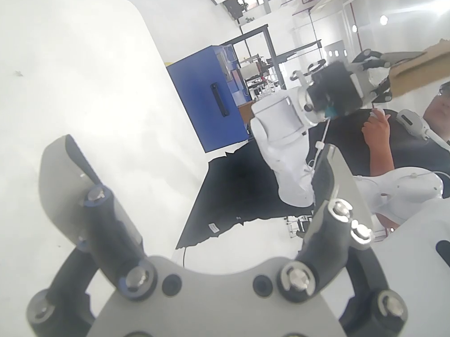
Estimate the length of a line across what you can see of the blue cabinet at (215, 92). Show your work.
Actual span ≈ 40.1 cm
Edges: (197, 52), (238, 143)
Apparent span = √((238 − 197)² + (143 − 52)²) = 100 px
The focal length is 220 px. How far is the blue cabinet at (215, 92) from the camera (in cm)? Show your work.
Distance from the camera = focal length × actual span / apparent span = 220 × 40.1 / 100 = 88.2 cm
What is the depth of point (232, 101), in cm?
86.4
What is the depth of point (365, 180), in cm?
56.1
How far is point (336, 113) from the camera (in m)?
0.27
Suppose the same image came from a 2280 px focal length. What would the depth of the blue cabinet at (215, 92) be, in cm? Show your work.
Distance from the camera = focal length × actual span / apparent span = 2280 × 40.1 / 100 = 914.3 cm
